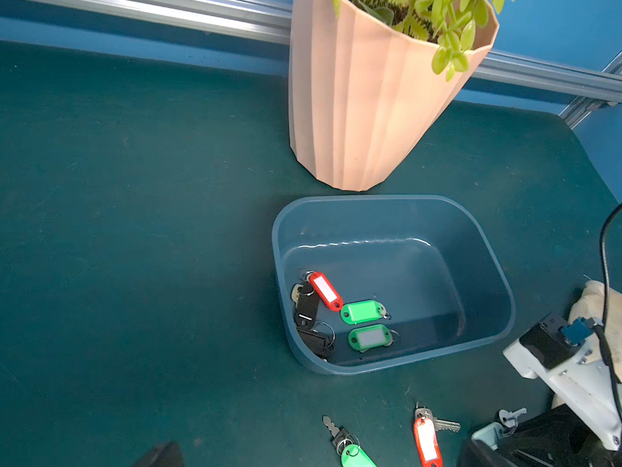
The left/right displacement of the red tag relative to the tool tip is 0.5cm to the right.
To be level with the red tag, the gripper must still advance 19.9cm.
To reach the storage box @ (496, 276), the hand has to go right.
The distance from the camera to the storage box is 31.9cm.
